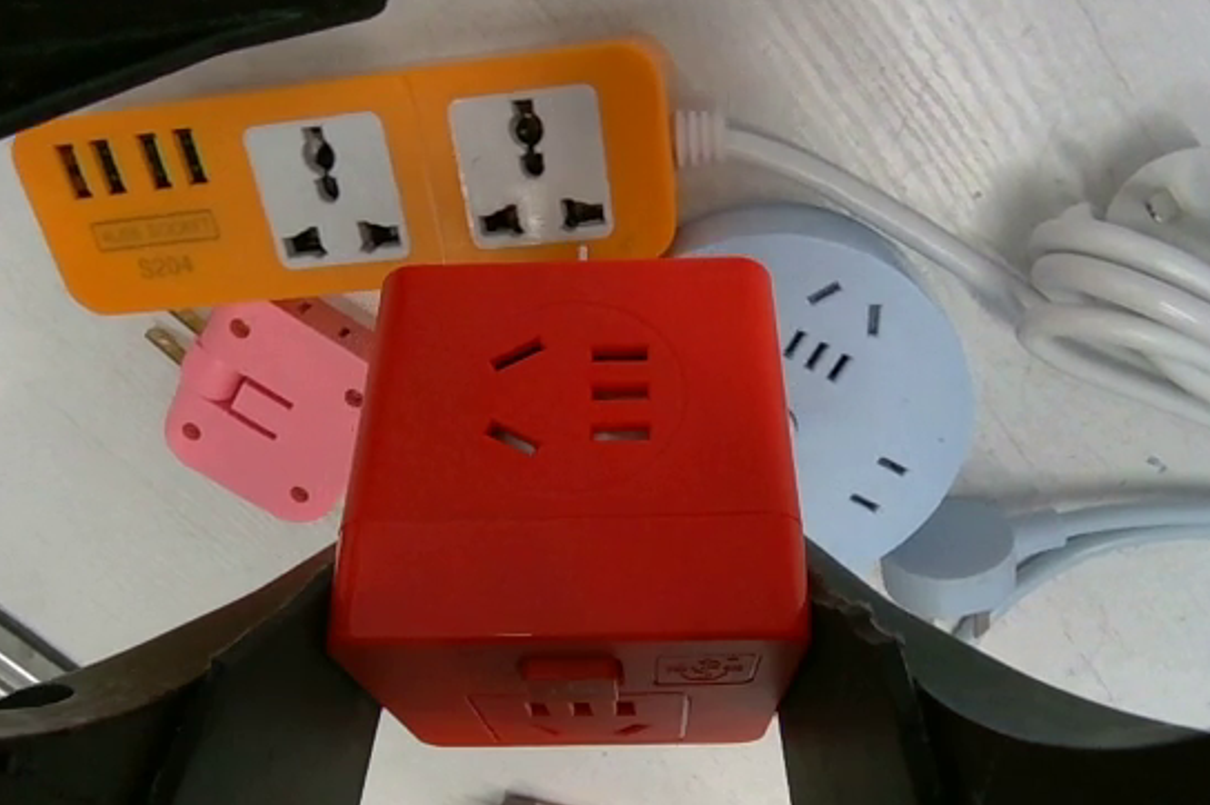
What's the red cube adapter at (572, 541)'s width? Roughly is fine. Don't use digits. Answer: Fifty-seven millimetres
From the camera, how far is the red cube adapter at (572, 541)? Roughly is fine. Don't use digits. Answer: One hundred seven millimetres
